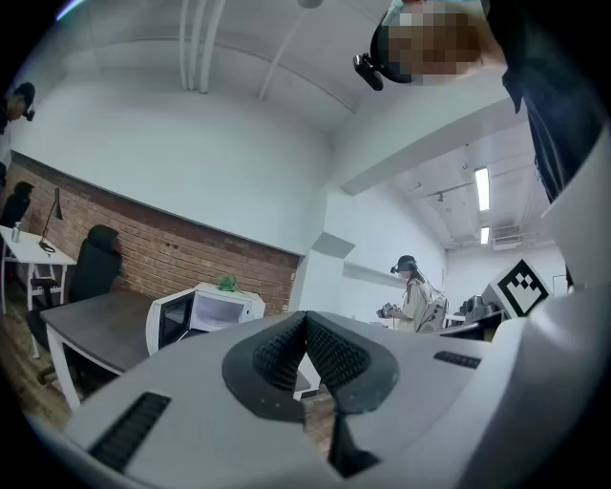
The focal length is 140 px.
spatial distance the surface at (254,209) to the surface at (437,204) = 340.4 cm
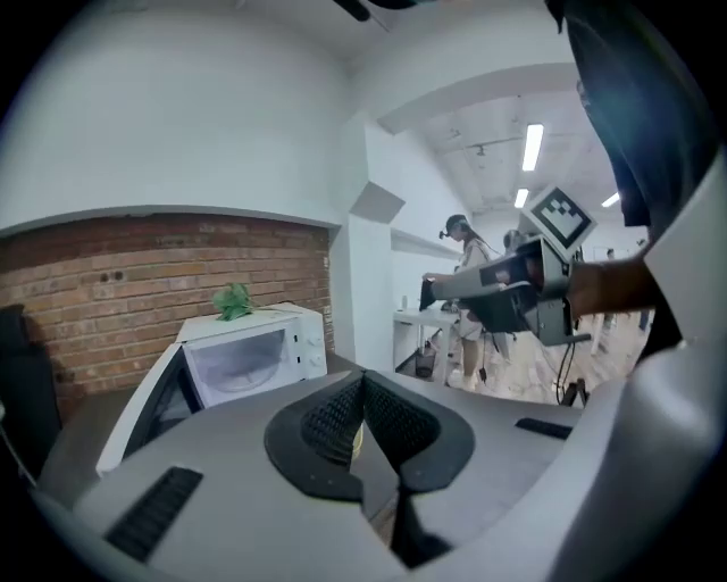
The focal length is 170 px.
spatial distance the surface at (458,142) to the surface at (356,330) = 298.6 cm
